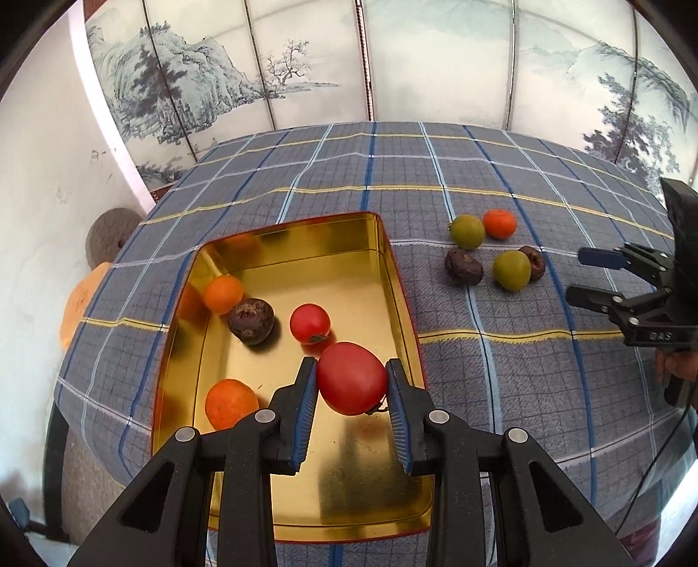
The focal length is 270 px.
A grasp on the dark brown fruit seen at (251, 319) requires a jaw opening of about 1.4 inches.
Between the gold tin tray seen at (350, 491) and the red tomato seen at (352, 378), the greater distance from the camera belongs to the gold tin tray.
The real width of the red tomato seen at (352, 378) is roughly 1.3 inches.
